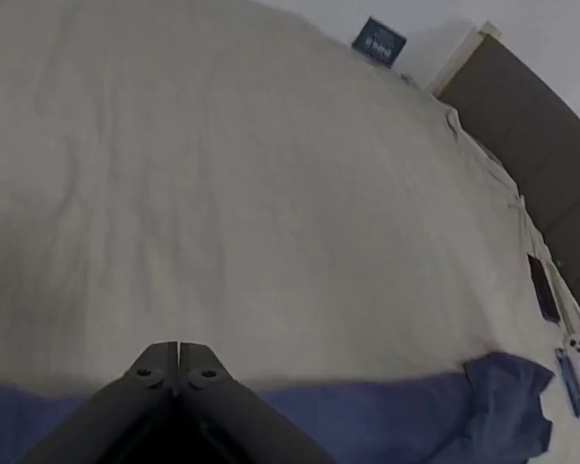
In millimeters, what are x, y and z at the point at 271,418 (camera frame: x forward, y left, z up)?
(81, 2, -38)

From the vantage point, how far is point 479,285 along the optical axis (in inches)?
26.43

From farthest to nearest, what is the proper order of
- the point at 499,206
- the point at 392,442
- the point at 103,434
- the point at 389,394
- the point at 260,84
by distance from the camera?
the point at 499,206, the point at 260,84, the point at 389,394, the point at 392,442, the point at 103,434

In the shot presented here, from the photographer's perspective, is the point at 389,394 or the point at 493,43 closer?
the point at 389,394

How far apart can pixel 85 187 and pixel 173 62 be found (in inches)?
11.39

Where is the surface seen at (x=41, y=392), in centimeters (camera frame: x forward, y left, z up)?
(21.8, 14.6, -10.7)

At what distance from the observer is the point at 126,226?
1.088ft

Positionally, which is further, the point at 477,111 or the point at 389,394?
the point at 477,111

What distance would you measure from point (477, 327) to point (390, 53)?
39.96 inches

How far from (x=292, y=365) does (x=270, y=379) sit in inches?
1.15

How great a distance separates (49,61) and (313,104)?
0.450 metres

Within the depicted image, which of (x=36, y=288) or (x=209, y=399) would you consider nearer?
(x=209, y=399)

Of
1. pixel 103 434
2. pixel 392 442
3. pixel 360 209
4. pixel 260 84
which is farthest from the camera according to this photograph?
pixel 260 84

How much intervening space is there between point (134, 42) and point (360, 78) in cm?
63.1

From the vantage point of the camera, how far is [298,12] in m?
1.118

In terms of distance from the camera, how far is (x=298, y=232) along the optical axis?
1.536 ft

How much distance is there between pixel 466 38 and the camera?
1300 millimetres

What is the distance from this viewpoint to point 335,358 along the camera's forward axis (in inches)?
15.53

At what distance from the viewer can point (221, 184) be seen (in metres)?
0.437

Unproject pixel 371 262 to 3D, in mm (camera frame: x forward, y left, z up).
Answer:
(522, -102, -39)

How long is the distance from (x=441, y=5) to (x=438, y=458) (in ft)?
4.281

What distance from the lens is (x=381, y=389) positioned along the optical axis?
1.288 ft

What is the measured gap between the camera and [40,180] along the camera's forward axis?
0.984 ft
